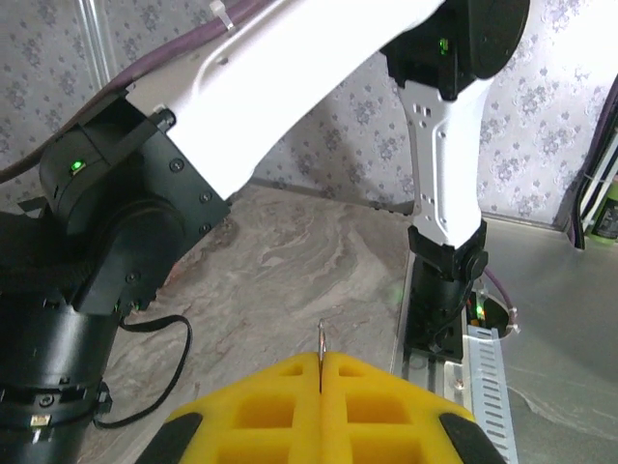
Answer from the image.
Q: Please report the distance between the lens and the spot at pixel (3, 260).
[A] 15 cm [B] 9 cm
A: A
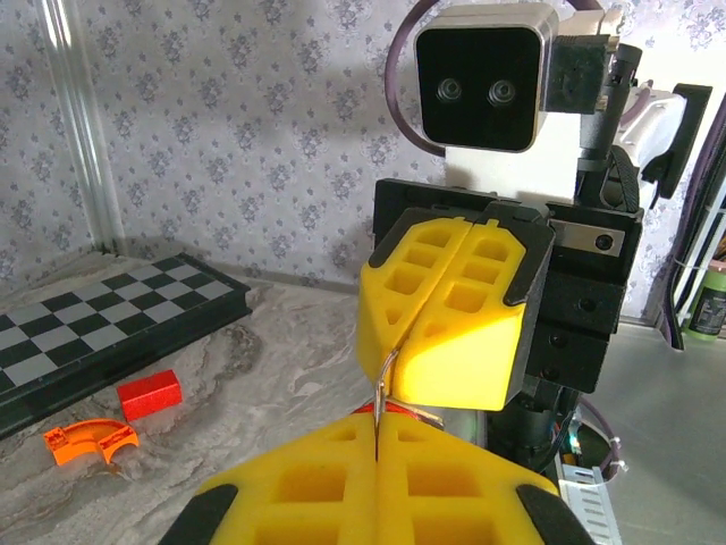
Q: Please report the distance between the lens and the spot at pixel (571, 375).
[A] 38 cm [B] 11 cm [C] 17 cm [D] 25 cm
A: C
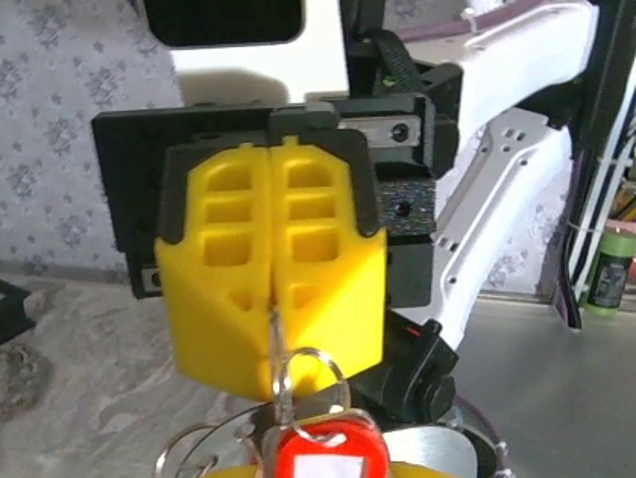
Q: Please report the distance between the lens and the spot at pixel (248, 471).
[A] 8 cm [B] 4 cm [C] 17 cm [D] 2 cm
A: A
